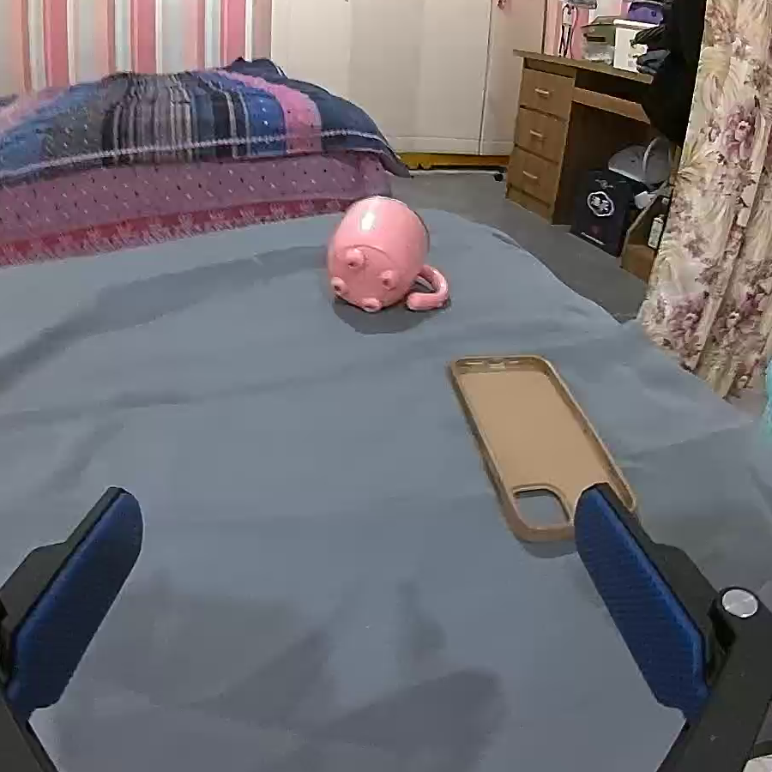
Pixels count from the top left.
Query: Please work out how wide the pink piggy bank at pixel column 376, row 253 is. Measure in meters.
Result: roughly 0.08 m
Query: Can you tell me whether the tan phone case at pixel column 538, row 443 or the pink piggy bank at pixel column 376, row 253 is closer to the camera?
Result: the tan phone case
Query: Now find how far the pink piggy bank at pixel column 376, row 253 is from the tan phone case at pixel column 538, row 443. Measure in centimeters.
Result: roughly 18 cm
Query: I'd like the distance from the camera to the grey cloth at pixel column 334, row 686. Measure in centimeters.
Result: roughly 18 cm
